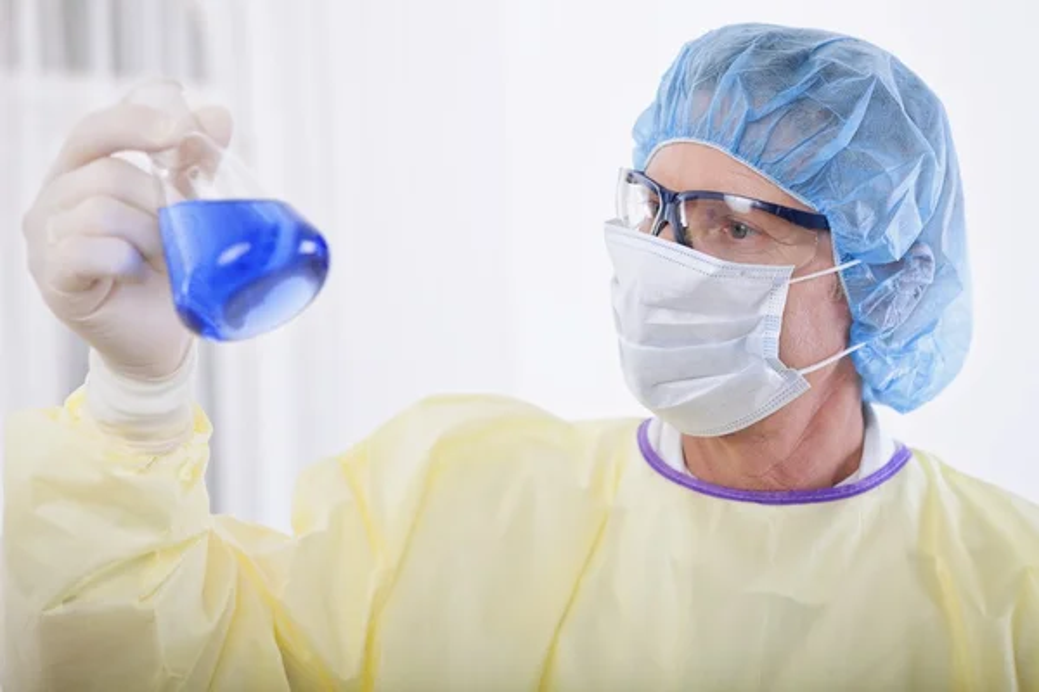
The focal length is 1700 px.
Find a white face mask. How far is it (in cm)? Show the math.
Location: (702, 334)
Edges: (606, 224), (776, 410)
Span in the image = √((776 − 606)² + (410 − 224)²) = 252 px
Actual span ≈ 15.6 cm
Depth = focal length × actual span ÷ span in the image = 1700 × 15.6 ÷ 252 = 105.2 cm
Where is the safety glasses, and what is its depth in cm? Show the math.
Location: (719, 222)
Edges: (617, 199), (816, 244)
Span in the image = √((816 − 617)² + (244 − 199)²) = 204 px
Actual span ≈ 12.6 cm
Depth = focal length × actual span ÷ span in the image = 1700 × 12.6 ÷ 204 = 105.0 cm
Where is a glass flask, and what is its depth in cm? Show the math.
Location: (227, 234)
Edges: (151, 82), (276, 324)
Span in the image = √((276 − 151)² + (324 − 82)²) = 272 px
Actual span ≈ 14.0 cm
Depth = focal length × actual span ÷ span in the image = 1700 × 14.0 ÷ 272 = 87.5 cm
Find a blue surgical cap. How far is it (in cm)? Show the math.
Location: (845, 177)
Edges: (731, 28), (963, 360)
Span in the image = √((963 − 731)² + (360 − 28)²) = 405 px
Actual span ≈ 25.3 cm
Depth = focal length × actual span ÷ span in the image = 1700 × 25.3 ÷ 405 = 106.2 cm
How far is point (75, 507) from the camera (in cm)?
93.7
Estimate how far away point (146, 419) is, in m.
0.940
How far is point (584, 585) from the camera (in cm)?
107.6
